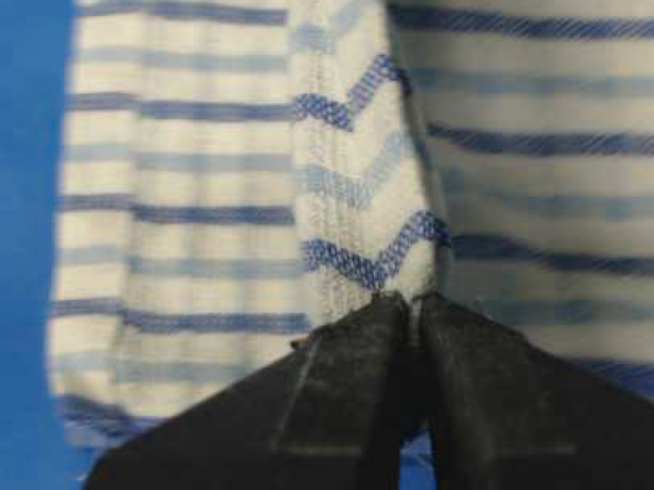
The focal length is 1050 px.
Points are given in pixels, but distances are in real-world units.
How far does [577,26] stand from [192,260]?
10.5cm

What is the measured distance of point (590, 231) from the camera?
0.755ft

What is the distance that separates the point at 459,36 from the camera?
0.808 ft

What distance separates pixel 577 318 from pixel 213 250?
83 mm

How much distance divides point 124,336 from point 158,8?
0.274ft

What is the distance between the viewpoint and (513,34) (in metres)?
0.247

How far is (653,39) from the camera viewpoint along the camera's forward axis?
244 millimetres

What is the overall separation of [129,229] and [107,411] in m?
0.042

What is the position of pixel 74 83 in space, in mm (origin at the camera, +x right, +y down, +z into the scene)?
(-61, -39, 261)

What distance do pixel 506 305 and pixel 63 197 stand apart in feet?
0.350

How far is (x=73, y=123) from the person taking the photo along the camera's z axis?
25.7cm

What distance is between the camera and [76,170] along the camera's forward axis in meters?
0.252

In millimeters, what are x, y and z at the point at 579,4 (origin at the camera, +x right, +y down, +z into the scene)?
(60, -57, 249)

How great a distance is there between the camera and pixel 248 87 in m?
0.254

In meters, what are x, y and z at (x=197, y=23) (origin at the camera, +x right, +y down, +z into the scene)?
(-0.032, -0.054, 0.262)

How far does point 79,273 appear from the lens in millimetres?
242

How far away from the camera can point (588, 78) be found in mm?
242
